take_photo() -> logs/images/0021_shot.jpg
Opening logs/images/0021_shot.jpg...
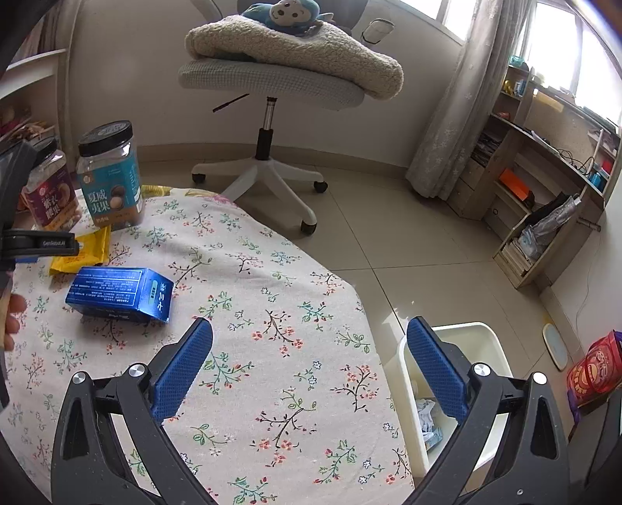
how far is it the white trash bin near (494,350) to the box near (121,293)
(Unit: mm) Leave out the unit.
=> 539
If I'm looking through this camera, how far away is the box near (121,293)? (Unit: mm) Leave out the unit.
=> 191
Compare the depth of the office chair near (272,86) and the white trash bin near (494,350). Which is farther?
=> office chair
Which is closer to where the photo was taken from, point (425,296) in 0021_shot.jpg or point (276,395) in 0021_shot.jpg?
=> point (276,395) in 0021_shot.jpg
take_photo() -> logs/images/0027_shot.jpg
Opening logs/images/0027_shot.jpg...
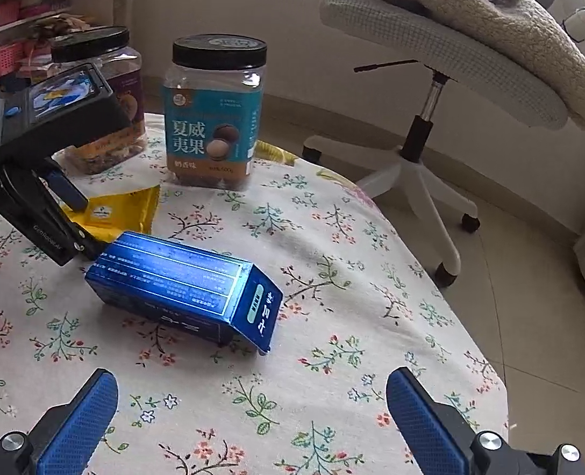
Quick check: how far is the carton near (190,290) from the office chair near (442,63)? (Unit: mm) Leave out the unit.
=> 496
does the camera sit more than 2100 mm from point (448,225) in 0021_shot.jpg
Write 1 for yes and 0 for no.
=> 0
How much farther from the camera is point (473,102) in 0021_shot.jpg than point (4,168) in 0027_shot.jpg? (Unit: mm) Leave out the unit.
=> 682
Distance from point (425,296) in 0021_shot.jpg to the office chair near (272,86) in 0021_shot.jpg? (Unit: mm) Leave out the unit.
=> 758
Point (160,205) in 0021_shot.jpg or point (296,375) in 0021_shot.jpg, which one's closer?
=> point (296,375) in 0021_shot.jpg
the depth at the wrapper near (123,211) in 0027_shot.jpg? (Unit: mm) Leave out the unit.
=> 280
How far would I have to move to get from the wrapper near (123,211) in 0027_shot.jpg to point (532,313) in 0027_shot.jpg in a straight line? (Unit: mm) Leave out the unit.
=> 984
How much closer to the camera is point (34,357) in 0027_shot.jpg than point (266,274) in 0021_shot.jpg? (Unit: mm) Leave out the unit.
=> 129
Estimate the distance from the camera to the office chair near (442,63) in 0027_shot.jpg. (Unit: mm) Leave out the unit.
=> 436
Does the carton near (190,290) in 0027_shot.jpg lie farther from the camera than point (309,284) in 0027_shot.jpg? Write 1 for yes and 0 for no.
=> 0
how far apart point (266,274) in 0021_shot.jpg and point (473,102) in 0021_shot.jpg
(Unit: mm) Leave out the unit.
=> 1286
